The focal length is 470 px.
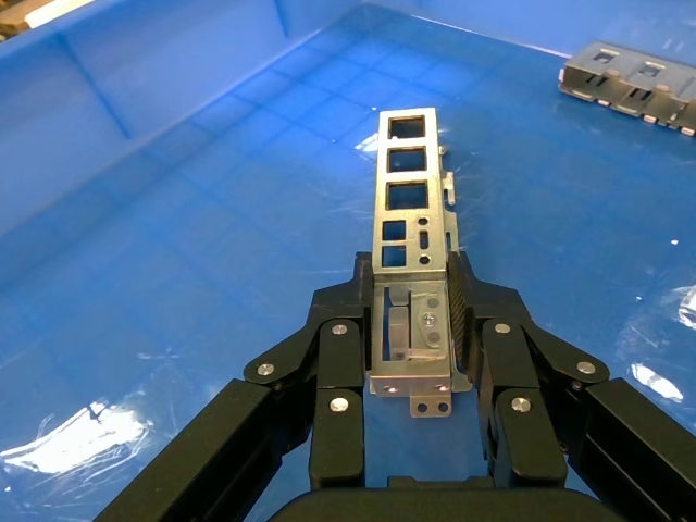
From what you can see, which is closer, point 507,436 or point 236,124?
point 507,436

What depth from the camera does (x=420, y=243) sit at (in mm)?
179

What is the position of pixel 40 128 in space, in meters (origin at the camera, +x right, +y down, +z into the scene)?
(-0.156, -0.067, 0.253)

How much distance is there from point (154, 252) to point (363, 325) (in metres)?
0.147

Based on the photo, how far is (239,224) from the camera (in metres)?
0.237

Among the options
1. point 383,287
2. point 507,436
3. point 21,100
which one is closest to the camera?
point 507,436

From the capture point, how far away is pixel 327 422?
0.299ft

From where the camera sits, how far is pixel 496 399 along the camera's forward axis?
9.7 cm

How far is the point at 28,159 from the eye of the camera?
25.6 centimetres

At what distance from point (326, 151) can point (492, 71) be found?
11.1 cm

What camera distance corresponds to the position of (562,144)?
0.230 meters

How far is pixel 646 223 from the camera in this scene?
0.633 ft

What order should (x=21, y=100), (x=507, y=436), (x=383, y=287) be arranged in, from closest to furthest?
(x=507, y=436), (x=383, y=287), (x=21, y=100)

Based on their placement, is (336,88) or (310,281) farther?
(336,88)

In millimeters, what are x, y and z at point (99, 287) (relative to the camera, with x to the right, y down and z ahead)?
(-115, 12, 229)

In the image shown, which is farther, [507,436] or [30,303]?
[30,303]

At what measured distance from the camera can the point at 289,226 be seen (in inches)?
9.07

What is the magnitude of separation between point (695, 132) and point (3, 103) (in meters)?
0.330

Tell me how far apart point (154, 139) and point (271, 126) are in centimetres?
7.1

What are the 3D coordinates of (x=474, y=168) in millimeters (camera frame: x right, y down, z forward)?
(63, -46, 231)

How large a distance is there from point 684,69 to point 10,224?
0.356 metres

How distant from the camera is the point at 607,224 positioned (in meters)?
0.197

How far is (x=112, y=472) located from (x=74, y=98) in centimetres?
18.9
